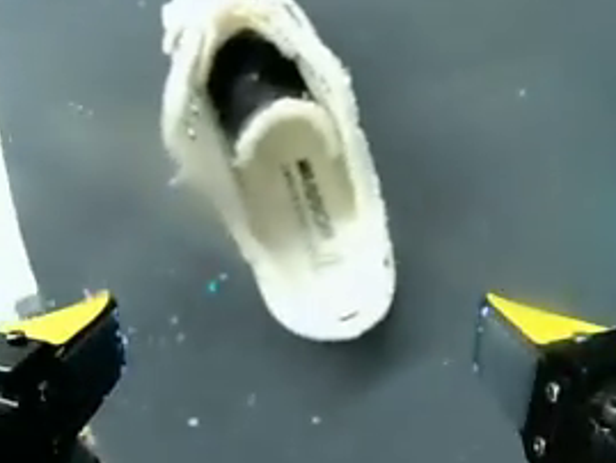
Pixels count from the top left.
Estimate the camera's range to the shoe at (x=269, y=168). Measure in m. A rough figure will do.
Approximately 0.28 m.

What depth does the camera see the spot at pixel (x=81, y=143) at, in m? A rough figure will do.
Approximately 0.32 m.

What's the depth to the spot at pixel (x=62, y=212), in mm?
Approximately 312 mm.

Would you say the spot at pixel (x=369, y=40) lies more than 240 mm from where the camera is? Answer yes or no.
Yes.

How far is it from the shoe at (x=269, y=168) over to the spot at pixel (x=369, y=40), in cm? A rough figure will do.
Approximately 13 cm.

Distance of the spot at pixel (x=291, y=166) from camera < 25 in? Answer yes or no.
Yes.

